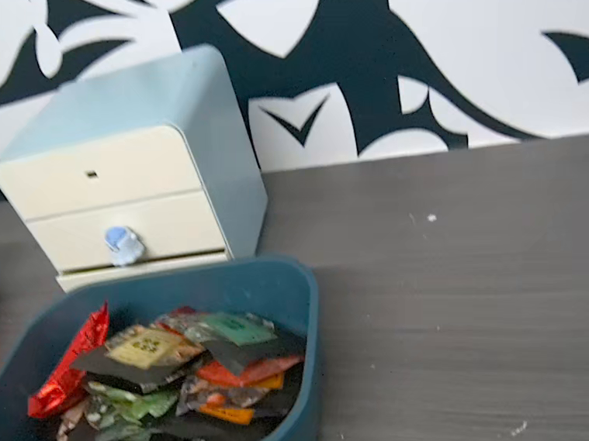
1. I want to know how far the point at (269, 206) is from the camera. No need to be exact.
58 cm
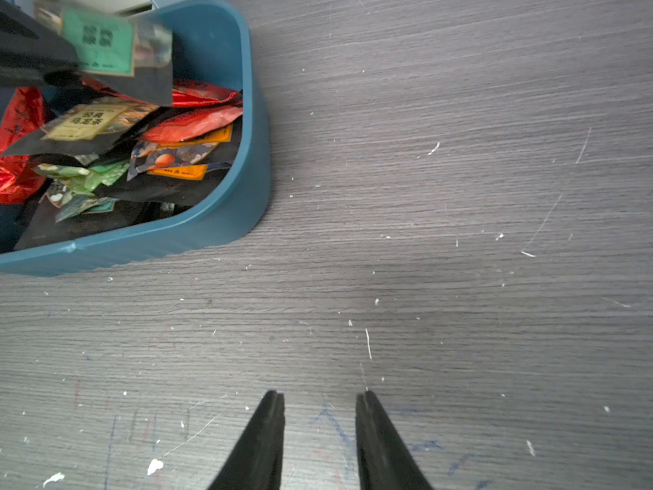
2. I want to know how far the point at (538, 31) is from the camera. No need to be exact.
21 cm
